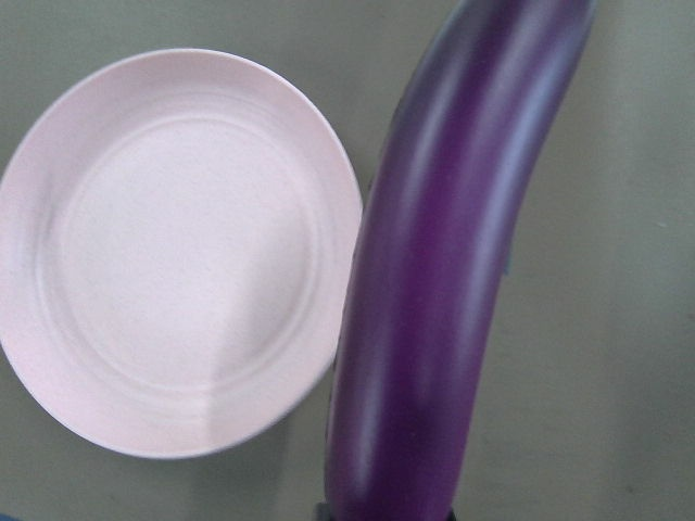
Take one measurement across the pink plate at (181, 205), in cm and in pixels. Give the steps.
Actual span ≈ 23.6 cm
Edges: (180, 50), (180, 456)
Span in pixels = 456 - 50 = 406 px
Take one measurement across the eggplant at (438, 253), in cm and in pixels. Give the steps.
Actual span ≈ 3.0 cm
Edges: (361, 231), (501, 271)
Span in pixels = √((501 - 361)² + (271 - 231)²) = 146 px
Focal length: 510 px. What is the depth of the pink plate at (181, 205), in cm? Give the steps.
Depth = focal length · actual span / span in pixels = 510 · 23.6 / 406 = 29.6 cm
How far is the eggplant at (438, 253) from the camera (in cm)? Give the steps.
Depth = focal length · actual span / span in pixels = 510 · 3.0 / 146 = 10.5 cm
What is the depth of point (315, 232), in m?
0.293
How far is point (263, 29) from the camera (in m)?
0.326
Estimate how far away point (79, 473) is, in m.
0.300
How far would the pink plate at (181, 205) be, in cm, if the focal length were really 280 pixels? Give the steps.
Depth = focal length · actual span / span in pixels = 280 · 23.6 / 406 = 16.3 cm
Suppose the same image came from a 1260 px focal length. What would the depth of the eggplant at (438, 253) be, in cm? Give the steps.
Depth = focal length · actual span / span in pixels = 1260 · 3.0 / 146 = 25.9 cm
